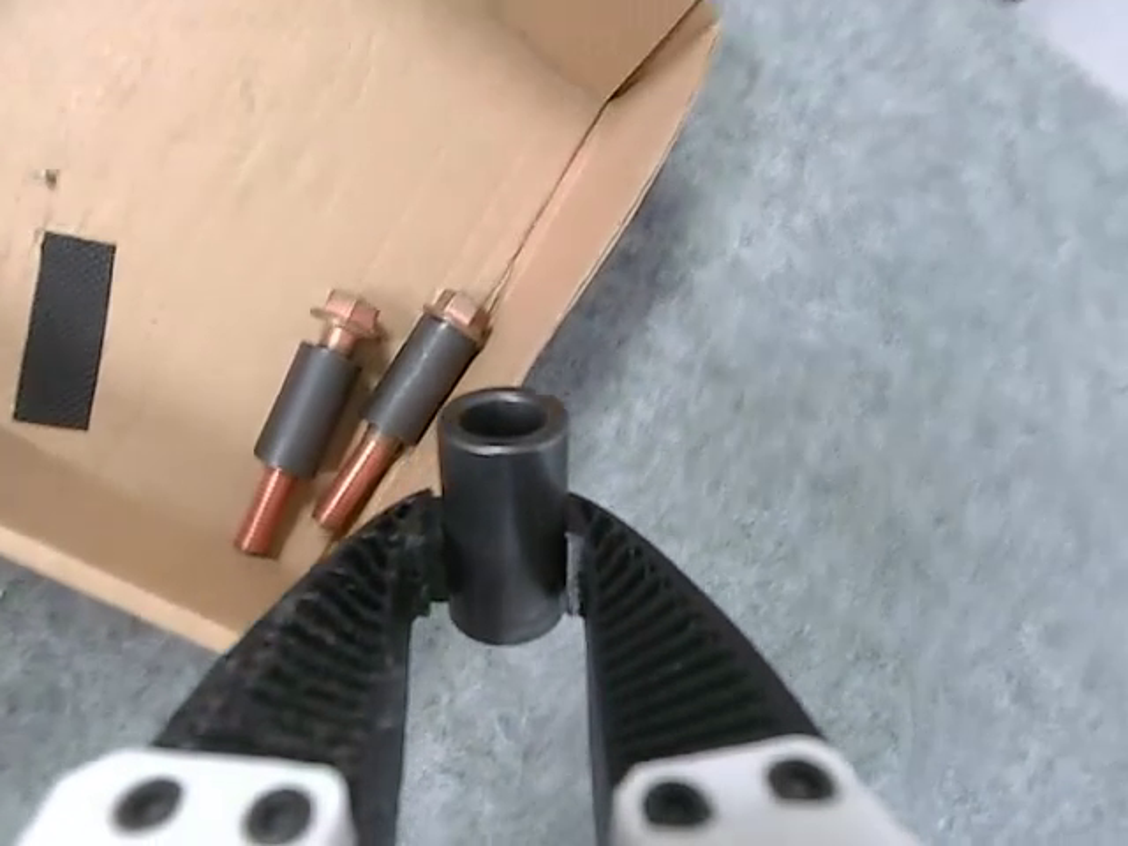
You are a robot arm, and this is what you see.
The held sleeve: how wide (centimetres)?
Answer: 2.0
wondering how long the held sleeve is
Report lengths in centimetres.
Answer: 4.2
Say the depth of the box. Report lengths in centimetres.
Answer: 22.2
